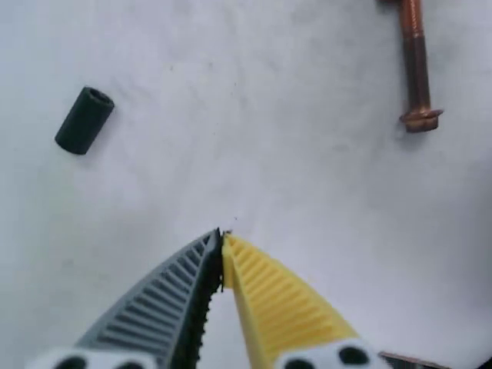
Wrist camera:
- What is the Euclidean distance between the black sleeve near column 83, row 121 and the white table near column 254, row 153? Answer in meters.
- I'd say 0.10 m.
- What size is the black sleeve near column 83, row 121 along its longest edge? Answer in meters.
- I'd put the black sleeve near column 83, row 121 at 0.04 m.
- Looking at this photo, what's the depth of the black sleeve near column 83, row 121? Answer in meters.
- Maybe 0.21 m.
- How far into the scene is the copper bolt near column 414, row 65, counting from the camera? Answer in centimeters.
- Estimated at 18 cm.
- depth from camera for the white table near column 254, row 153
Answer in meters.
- Close to 0.21 m.
